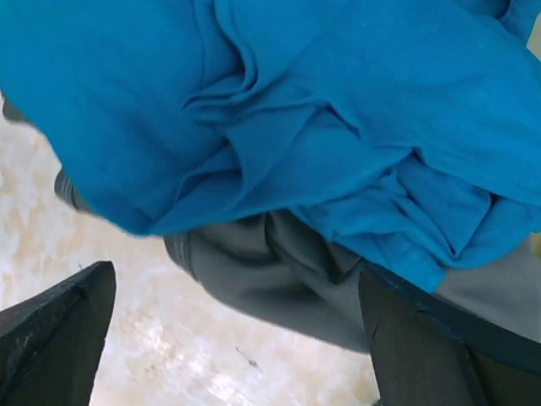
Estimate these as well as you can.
How much more forward travel do the fingers need to be level with the grey cloth located at column 264, row 264, in cm? No need to be exact. Around 3 centimeters.
In this picture, the grey cloth located at column 264, row 264 is left of the gripper or right? Right.
